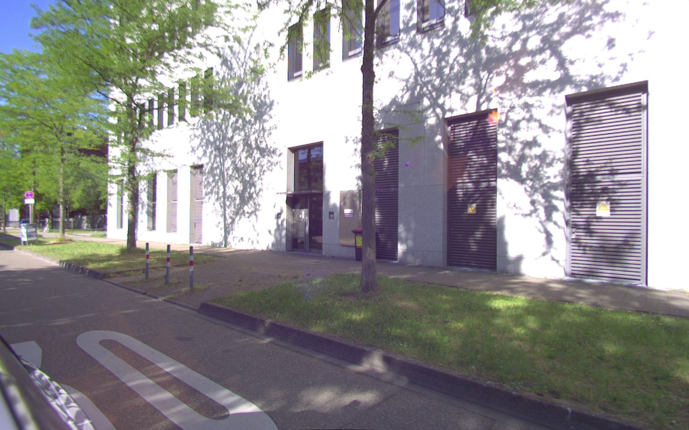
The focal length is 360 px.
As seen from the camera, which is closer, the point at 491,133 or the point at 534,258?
the point at 534,258

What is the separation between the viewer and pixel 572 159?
8.46 m

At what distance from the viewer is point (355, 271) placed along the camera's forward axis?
10333 millimetres

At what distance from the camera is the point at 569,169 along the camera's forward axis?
335 inches

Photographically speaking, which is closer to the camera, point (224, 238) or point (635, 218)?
point (635, 218)

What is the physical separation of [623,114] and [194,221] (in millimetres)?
19388

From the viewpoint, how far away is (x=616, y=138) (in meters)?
7.93

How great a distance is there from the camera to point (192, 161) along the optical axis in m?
20.2

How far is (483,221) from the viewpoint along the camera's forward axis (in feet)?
32.0

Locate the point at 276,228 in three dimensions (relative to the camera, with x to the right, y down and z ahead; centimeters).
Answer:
(-263, 61, 1512)

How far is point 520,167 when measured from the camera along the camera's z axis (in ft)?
29.3

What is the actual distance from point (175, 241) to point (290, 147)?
11096mm

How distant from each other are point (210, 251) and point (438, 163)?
11929mm

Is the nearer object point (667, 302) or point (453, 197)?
point (667, 302)

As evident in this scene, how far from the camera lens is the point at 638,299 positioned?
21.4 ft

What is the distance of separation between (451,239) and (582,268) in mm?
3212

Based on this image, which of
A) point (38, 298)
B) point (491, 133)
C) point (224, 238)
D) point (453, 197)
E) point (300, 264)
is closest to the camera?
point (38, 298)

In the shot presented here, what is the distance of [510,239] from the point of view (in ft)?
29.7

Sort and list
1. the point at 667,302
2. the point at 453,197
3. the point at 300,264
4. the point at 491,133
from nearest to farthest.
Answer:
1. the point at 667,302
2. the point at 491,133
3. the point at 453,197
4. the point at 300,264

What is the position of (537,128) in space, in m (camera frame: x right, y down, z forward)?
(4.83, -2.03, 8.72)

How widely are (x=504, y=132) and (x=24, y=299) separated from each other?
38.0ft

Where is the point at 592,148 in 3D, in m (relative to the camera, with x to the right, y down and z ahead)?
(5.81, -1.46, 8.22)

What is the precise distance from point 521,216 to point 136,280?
10305 mm
